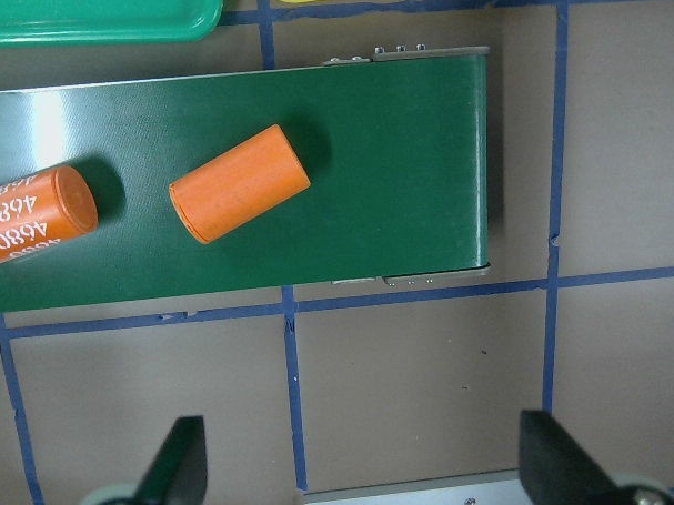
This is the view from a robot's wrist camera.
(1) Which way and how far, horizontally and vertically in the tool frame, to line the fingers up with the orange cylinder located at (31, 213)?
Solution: 195mm left, 55mm up
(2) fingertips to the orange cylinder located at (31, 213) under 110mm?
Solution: no
